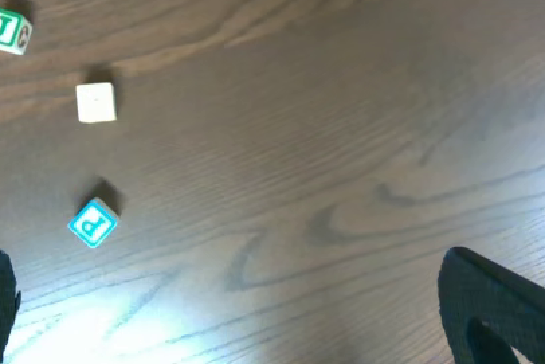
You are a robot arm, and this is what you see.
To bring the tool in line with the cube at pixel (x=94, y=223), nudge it left.
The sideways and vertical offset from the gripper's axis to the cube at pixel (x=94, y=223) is 4 inches to the left and 6 inches down.
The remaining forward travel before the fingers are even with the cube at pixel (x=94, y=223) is 9 inches.
